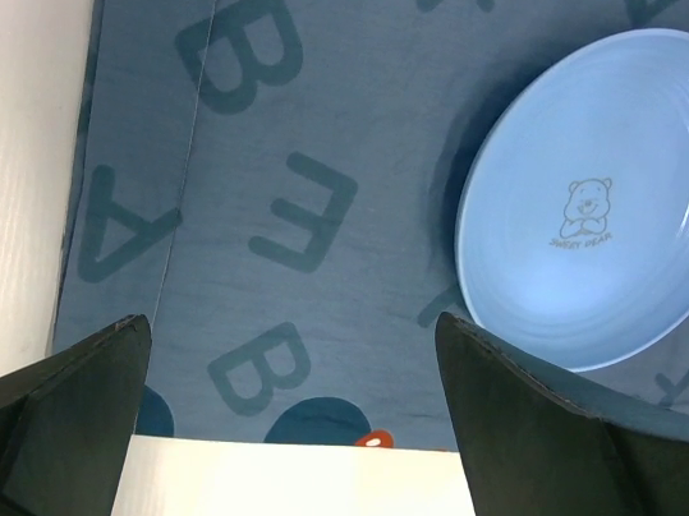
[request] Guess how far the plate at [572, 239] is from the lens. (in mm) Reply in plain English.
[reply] Looks like 307 mm.
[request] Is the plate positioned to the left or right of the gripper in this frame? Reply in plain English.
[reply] For the plate, it's right.
